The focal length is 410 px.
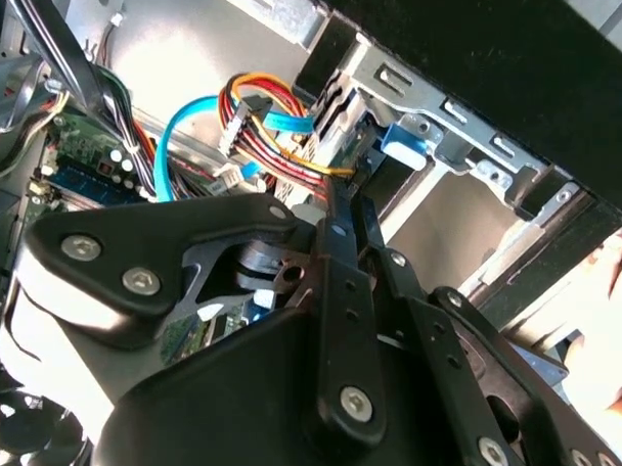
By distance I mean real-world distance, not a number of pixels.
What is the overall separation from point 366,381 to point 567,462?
4.3 centimetres

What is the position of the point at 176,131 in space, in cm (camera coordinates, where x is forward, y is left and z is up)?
(30.4, 10.1, 7.7)

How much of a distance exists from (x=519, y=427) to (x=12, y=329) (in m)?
0.108

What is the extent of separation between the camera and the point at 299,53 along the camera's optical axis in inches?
10.94

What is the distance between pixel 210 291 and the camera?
10.8cm

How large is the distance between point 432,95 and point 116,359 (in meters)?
0.112

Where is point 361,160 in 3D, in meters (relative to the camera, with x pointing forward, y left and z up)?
(0.152, -0.019, 0.027)

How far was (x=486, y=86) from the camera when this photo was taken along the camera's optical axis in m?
0.120

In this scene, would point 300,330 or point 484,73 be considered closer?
point 300,330

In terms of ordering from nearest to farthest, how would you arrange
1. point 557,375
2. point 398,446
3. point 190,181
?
point 398,446 → point 190,181 → point 557,375

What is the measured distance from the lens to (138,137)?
234mm

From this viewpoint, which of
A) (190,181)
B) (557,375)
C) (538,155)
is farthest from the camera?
(557,375)

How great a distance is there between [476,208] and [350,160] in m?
0.097

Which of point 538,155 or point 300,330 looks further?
point 538,155

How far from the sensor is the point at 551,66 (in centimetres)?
11.7

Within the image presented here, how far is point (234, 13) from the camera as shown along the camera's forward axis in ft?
0.865

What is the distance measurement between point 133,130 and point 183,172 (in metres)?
0.045

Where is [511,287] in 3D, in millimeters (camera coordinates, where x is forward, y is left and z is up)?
(162, -81, -22)

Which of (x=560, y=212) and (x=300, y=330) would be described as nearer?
(x=300, y=330)

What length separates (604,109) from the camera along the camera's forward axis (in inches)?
4.88

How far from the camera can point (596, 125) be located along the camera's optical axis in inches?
4.98

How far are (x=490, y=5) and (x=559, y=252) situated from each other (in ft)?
0.310

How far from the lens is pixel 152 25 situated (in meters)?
0.266
